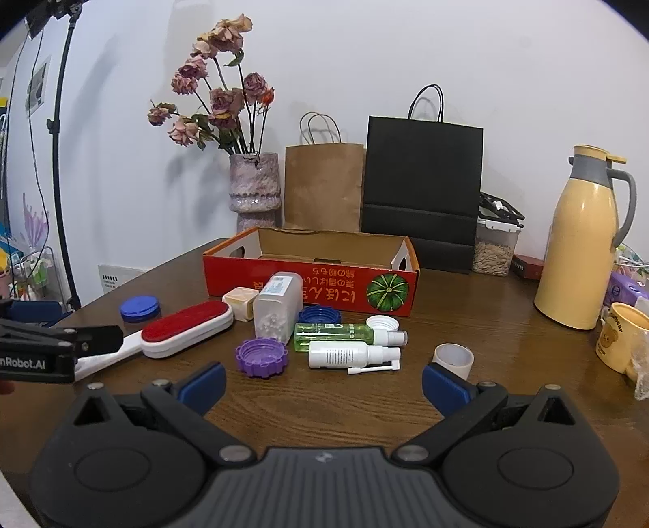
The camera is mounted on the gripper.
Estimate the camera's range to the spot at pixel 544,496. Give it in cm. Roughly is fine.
3 cm
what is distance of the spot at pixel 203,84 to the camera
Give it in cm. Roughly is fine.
70 cm
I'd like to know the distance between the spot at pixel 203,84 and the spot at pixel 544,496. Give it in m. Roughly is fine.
1.03 m
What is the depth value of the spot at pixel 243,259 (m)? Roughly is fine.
0.43 m
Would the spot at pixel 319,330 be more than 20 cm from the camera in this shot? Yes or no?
yes
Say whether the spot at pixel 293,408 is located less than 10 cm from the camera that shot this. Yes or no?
no
